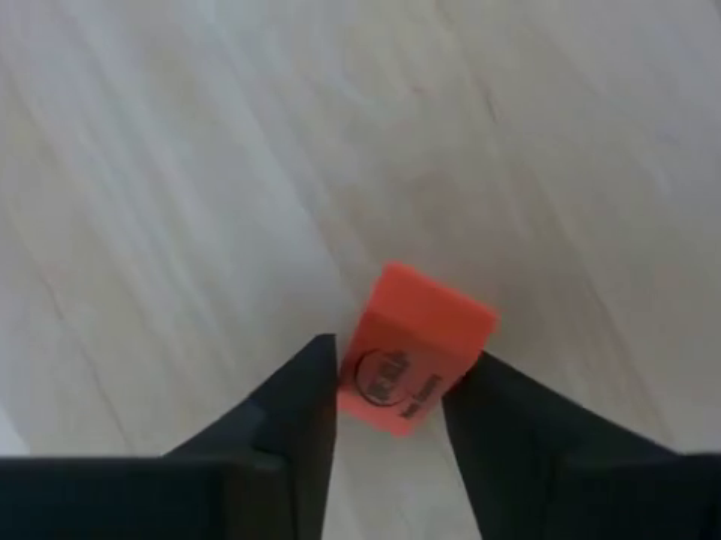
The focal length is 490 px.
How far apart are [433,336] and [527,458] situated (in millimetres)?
26

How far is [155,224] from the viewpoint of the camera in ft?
0.370

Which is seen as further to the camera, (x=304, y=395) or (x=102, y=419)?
(x=102, y=419)

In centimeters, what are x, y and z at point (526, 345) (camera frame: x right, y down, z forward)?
(3.7, 1.7, 10.9)

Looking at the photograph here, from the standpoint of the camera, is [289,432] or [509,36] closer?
[289,432]

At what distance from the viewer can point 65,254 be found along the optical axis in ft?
0.377

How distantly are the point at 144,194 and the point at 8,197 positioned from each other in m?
0.035

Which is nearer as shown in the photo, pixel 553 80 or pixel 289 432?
pixel 289 432

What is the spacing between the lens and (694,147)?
104mm

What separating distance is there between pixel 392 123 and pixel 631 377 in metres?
0.077

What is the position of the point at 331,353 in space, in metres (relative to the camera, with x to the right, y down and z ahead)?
(-0.006, 0.016, 0.096)

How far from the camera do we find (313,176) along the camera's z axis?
10.9cm

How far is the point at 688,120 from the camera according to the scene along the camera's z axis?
0.339 feet

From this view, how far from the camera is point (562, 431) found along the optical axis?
6.5 cm

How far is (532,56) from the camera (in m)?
0.104

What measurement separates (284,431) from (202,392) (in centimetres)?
5.9

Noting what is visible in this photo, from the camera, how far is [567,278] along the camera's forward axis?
4.24 inches

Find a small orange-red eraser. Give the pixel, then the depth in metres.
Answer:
(409, 350), 0.089 metres
